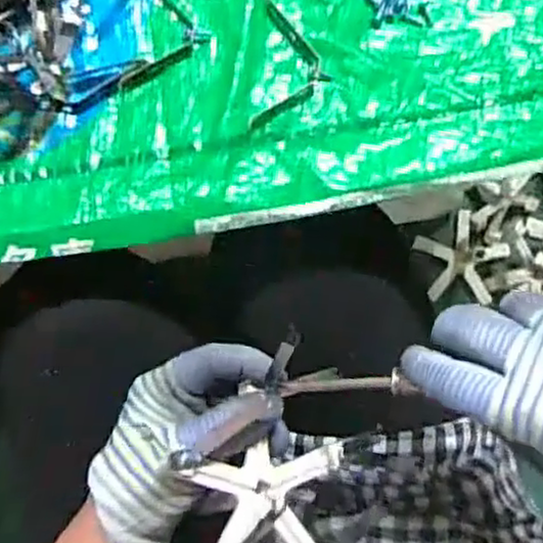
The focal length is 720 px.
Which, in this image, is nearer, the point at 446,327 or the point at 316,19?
the point at 446,327

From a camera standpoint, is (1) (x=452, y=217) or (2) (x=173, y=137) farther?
(1) (x=452, y=217)

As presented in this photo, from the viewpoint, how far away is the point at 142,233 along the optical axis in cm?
39.7

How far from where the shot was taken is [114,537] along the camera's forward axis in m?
0.373

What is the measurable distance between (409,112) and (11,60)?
22.1 cm

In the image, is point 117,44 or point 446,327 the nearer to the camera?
point 446,327

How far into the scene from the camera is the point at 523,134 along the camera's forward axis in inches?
15.85

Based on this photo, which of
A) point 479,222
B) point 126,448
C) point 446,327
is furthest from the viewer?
point 479,222

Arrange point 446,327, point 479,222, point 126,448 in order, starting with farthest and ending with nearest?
point 479,222
point 126,448
point 446,327

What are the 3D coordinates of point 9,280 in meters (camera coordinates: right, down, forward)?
(-0.285, 0.010, 0.804)

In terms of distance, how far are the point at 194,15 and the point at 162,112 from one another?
0.058 m

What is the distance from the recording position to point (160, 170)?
39.6 cm

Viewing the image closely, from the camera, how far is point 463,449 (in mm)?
457

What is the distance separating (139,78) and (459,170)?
186mm

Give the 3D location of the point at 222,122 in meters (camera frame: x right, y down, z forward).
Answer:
(-0.027, -0.081, 0.399)

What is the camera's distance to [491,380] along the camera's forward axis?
11.45 inches

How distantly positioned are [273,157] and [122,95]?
0.297 ft

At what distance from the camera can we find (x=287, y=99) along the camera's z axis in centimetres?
40.5

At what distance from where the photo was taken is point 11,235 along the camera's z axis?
0.387 m

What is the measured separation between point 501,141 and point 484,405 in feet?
0.574

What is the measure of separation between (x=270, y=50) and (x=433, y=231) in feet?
1.507

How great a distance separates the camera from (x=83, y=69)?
1.342 ft

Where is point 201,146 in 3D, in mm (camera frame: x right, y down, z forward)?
(-37, -67, 396)
